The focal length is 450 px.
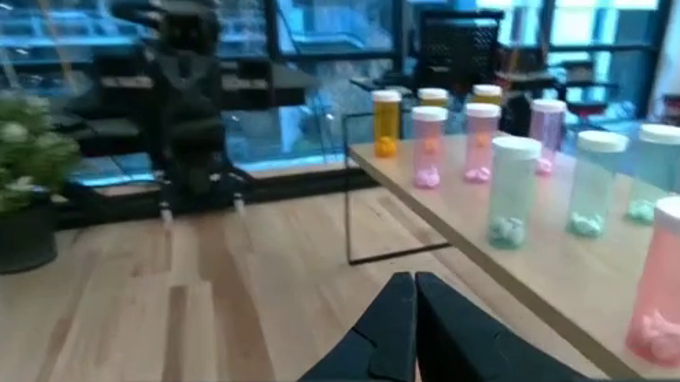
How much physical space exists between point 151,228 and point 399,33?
11.533 feet

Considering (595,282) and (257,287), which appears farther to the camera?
(257,287)

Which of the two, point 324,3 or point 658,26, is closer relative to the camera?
point 324,3

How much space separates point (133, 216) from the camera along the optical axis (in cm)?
68.6

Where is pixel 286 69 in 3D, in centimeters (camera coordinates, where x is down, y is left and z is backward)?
(-15.1, 6.5, -57.1)

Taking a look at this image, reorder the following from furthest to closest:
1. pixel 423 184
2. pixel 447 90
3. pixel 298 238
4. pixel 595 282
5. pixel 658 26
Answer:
pixel 658 26 > pixel 447 90 > pixel 298 238 > pixel 423 184 > pixel 595 282

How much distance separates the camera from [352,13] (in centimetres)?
369.9

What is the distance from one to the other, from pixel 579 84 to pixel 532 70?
30.4 cm

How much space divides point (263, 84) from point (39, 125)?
24.3cm

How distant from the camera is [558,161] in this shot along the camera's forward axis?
0.407 m

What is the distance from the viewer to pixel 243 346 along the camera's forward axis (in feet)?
1.329

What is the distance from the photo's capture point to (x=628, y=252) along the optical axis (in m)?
0.238

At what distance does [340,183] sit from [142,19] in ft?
1.233

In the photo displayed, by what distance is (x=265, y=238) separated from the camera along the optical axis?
24.14 inches

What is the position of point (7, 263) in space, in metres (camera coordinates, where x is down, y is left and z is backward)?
(0.085, 0.384, -0.542)

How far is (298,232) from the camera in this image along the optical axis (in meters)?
0.623

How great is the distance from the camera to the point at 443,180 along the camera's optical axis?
36.6 centimetres

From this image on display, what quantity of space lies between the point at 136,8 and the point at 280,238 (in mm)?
329

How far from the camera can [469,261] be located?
1.736 feet

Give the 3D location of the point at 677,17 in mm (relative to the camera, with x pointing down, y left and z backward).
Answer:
(-1689, -3273, -4097)

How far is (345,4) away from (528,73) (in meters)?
1.682

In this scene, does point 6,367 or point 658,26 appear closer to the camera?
point 6,367

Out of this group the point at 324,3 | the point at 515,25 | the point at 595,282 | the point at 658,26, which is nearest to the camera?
the point at 595,282
